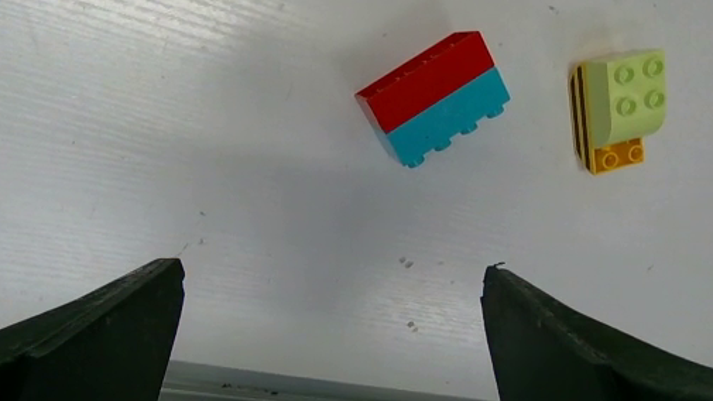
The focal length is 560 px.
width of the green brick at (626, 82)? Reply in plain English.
Maybe 3.7 cm.
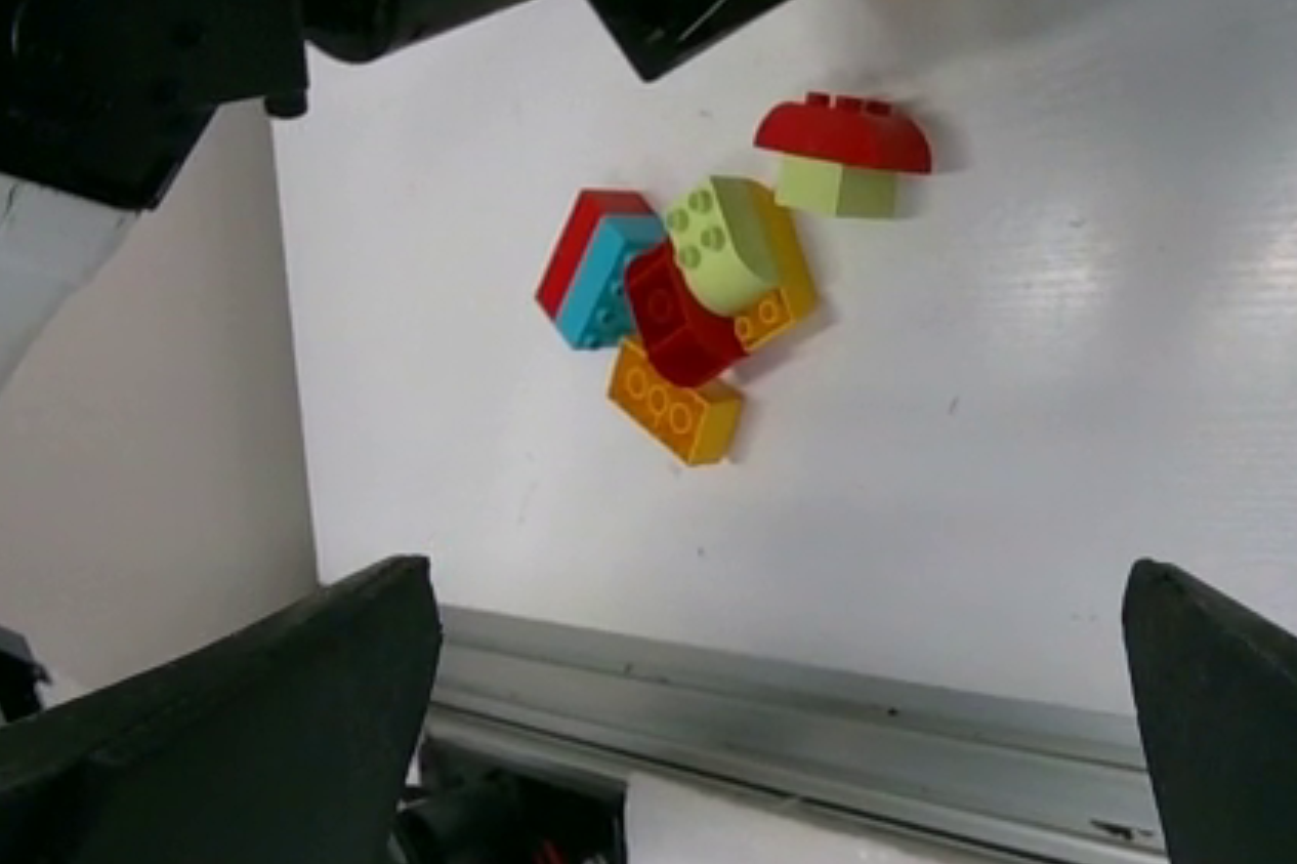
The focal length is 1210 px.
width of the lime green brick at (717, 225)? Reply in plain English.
Maybe 3.9 cm.
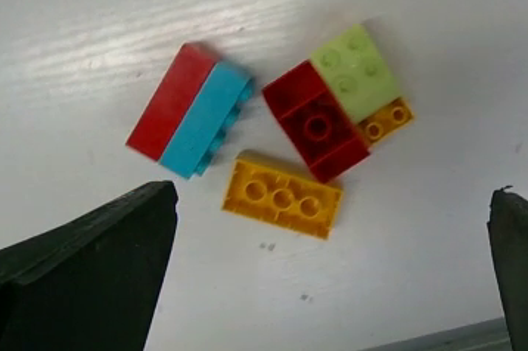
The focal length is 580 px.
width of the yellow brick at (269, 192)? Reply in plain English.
Maybe 3.5 cm.
